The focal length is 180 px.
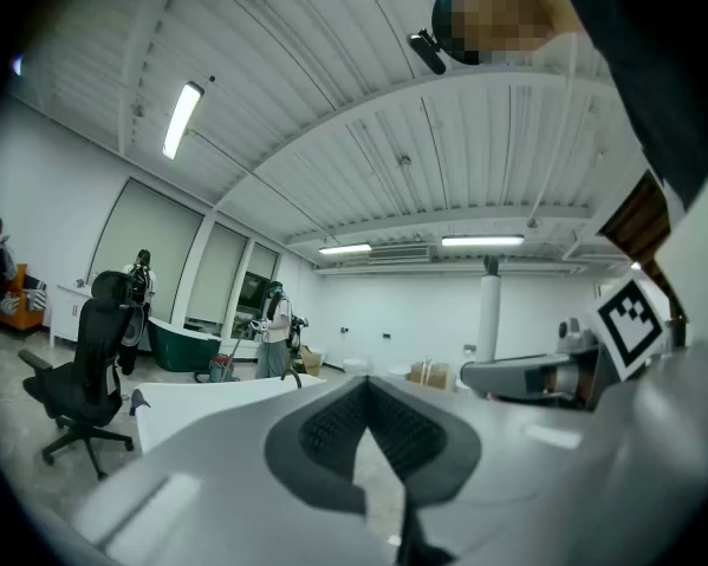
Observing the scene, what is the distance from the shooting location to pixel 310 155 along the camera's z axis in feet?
5.74

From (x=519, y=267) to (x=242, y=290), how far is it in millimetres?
5283

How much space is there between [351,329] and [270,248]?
2637mm

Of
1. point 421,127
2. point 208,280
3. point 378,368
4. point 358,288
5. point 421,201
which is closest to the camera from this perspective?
point 421,127

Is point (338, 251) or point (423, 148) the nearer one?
point (423, 148)

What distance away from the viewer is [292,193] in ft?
7.92

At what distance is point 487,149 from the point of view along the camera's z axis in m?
1.23

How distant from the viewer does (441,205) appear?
7.106 ft

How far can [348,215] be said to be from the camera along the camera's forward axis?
2.80 metres

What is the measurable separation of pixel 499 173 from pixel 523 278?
2367 mm

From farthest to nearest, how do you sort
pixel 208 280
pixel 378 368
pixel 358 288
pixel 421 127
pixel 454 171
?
1. pixel 358 288
2. pixel 378 368
3. pixel 208 280
4. pixel 454 171
5. pixel 421 127

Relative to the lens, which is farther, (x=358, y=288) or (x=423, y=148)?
(x=358, y=288)

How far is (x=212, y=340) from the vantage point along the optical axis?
87.98 inches

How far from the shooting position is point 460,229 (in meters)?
2.56

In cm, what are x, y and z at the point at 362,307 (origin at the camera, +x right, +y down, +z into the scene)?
(19.6, 59.1, 418.3)

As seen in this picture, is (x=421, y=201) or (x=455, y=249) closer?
(x=421, y=201)

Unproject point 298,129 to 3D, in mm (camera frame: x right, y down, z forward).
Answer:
(-559, -1525, 1417)

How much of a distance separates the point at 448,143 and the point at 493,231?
67.62 inches

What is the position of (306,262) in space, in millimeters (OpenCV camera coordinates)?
(-1254, -536, 4635)

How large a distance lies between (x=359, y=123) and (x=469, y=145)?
1055mm

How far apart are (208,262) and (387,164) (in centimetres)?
332.9

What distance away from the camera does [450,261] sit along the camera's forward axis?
11.315 feet

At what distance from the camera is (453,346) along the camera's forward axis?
3.00 m
